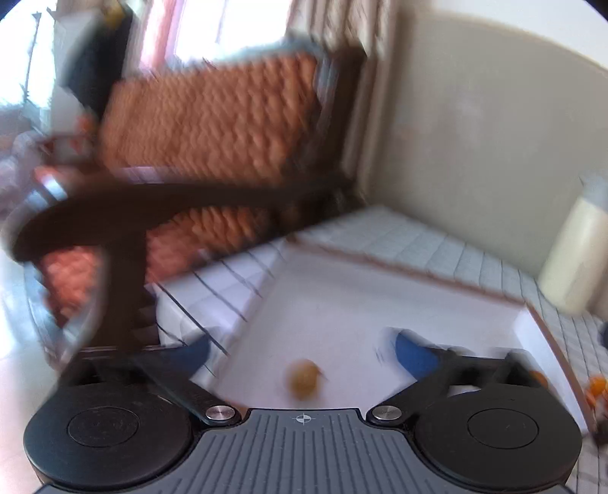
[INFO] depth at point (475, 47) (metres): 0.42
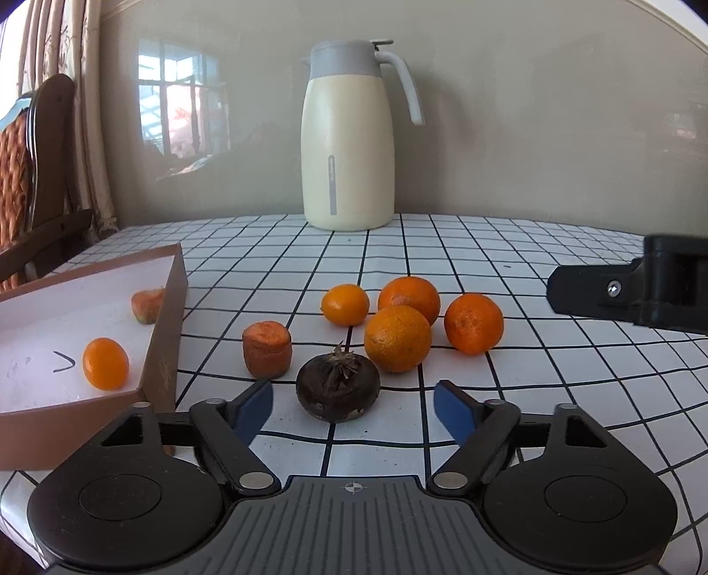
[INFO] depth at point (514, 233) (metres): 0.43
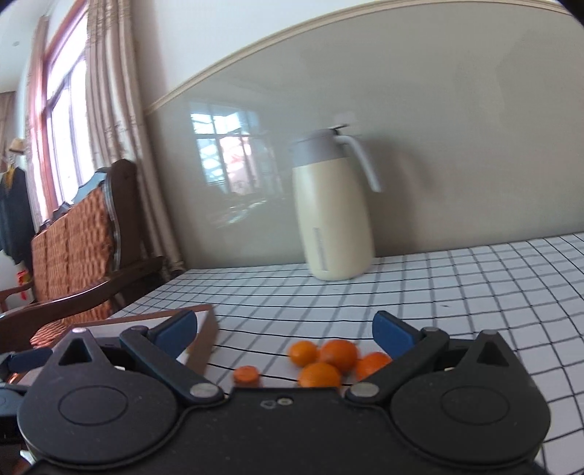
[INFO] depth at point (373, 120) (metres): 0.50
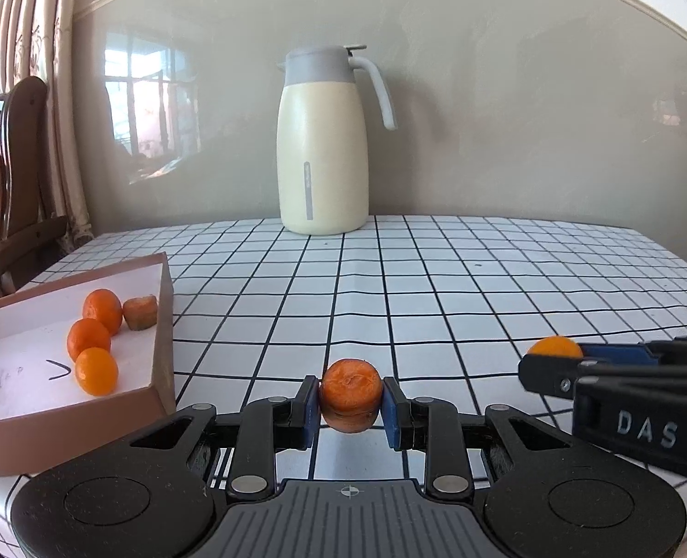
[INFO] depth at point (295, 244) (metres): 0.45
